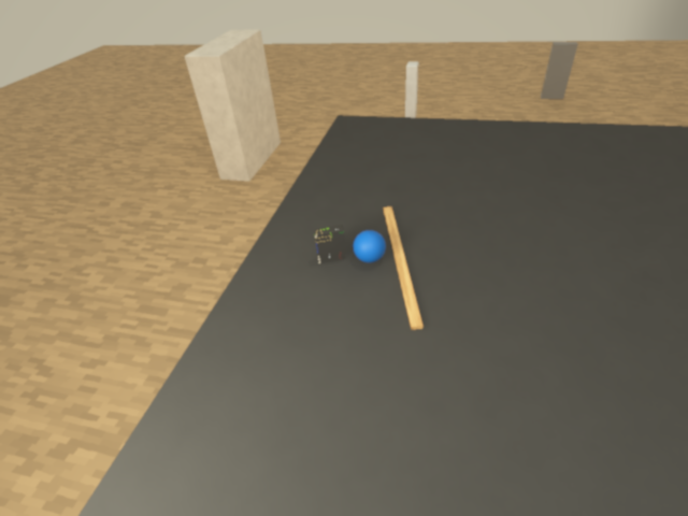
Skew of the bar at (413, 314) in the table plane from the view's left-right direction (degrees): 87
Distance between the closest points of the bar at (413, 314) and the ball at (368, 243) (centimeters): 2.0
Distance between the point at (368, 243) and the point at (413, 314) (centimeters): 13.5
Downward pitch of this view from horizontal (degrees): 40
